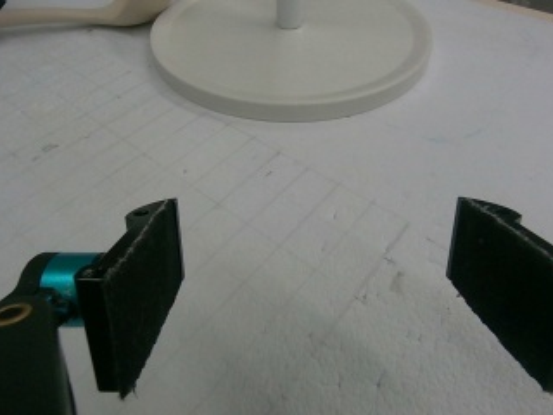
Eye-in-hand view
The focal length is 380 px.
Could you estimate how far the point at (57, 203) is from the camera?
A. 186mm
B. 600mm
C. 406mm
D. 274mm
A
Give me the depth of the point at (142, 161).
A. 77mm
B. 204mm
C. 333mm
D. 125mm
B
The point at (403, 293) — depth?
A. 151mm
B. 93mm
A
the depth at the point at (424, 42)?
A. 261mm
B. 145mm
A
